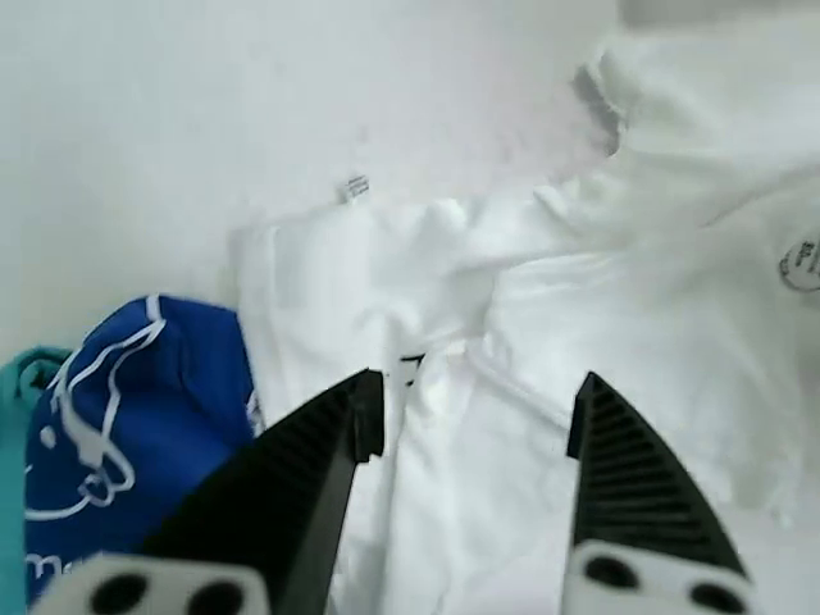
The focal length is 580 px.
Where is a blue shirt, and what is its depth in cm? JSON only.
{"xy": [141, 396], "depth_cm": 26.1}
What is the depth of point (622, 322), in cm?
26.0
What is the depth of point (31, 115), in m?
0.302
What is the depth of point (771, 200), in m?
0.243
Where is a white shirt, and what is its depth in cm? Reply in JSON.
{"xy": [615, 296], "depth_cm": 25.9}
